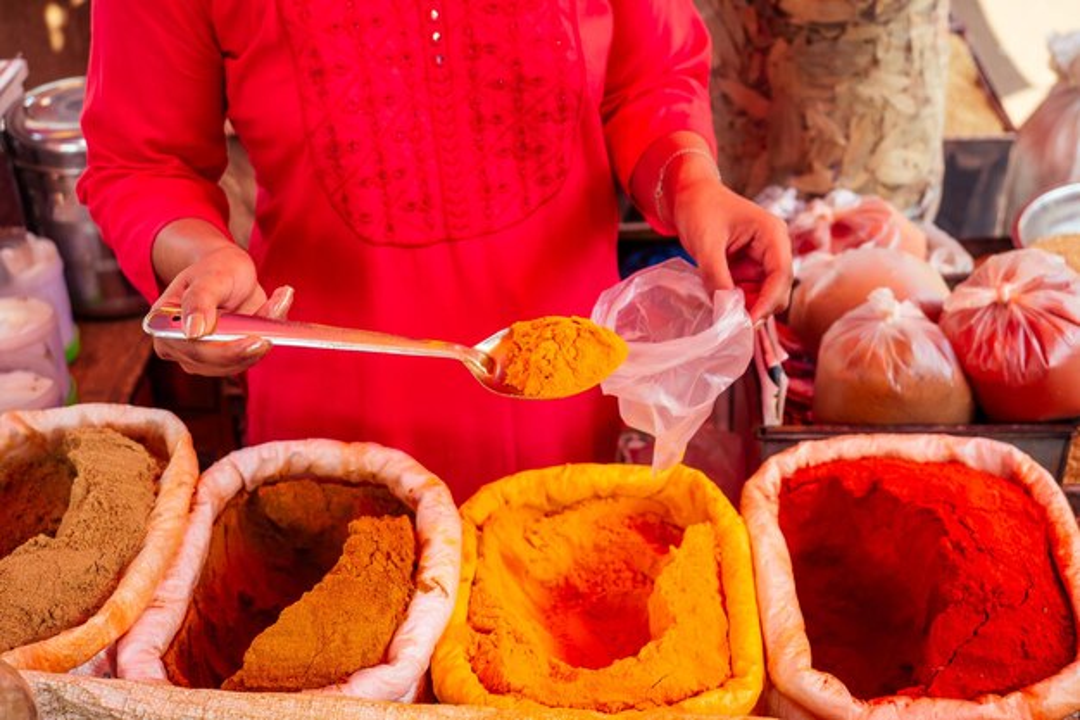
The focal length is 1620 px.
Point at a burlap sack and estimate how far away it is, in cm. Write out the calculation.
Position in the image: (349, 472)
Endpoints: (169, 572), (459, 541)
Size in pixels = sqrt((459 - 169)^2 + (572 - 541)^2) = 292 px
Real size ≈ 18.6 cm
Depth = focal length * real size / size in pixels = 1620 * 18.6 / 292 = 103.2 cm
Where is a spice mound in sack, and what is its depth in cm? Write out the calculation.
Position in the image: (925, 579)
Endpoints: (780, 506), (1073, 655)
Size in pixels = sqrt((1073 - 780)^2 + (655 - 506)^2) = 329 px
Real size ≈ 22.0 cm
Depth = focal length * real size / size in pixels = 1620 * 22.0 / 329 = 108.3 cm
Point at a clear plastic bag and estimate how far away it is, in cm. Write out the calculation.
Position in the image: (673, 351)
Endpoints: (668, 467), (678, 258)
Size in pixels = sqrt((678 - 668)^2 + (467 - 258)^2) = 209 px
Real size ≈ 14.1 cm
Depth = focal length * real size / size in pixels = 1620 * 14.1 / 209 = 109.3 cm
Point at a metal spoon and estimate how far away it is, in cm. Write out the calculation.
Position in the image: (344, 341)
Endpoints: (147, 316), (502, 361)
Size in pixels = sqrt((502 - 147)^2 + (361 - 316)^2) = 358 px
Real size ≈ 23.0 cm
Depth = focal length * real size / size in pixels = 1620 * 23.0 / 358 = 104.1 cm
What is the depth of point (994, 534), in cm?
106.4
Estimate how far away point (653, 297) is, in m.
1.162
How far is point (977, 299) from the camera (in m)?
1.388
